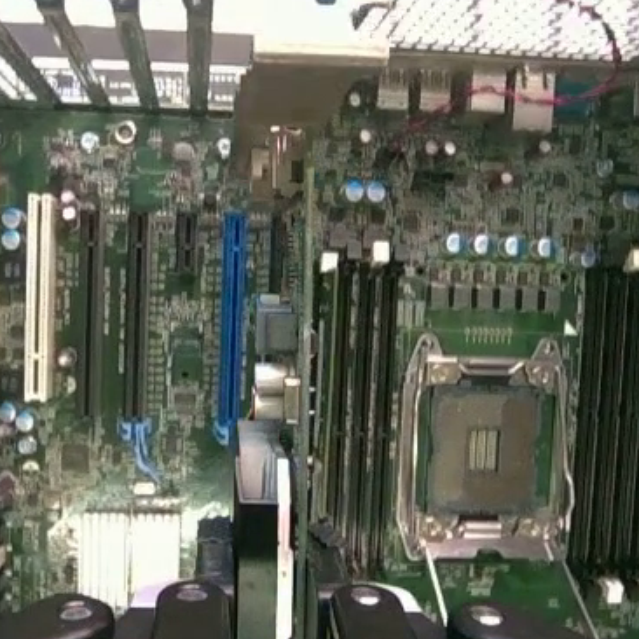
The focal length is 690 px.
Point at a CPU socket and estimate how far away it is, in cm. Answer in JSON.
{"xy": [482, 419], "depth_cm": 30.3}
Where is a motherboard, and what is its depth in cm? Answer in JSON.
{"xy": [435, 294], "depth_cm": 29.6}
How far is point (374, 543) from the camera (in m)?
0.30
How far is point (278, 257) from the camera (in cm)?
29.5
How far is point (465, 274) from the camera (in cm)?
30.1
